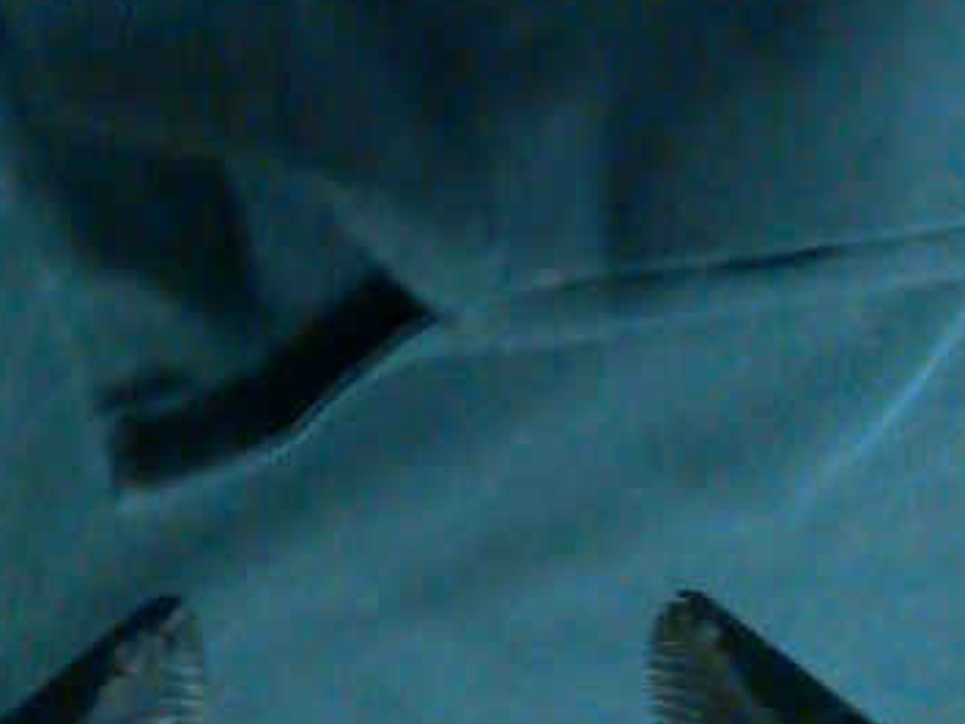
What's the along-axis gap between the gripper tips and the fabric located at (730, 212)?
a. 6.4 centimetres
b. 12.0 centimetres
a.
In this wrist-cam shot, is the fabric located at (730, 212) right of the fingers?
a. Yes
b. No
a.
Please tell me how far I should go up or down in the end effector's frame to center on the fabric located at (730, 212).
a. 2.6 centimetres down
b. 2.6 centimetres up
b.
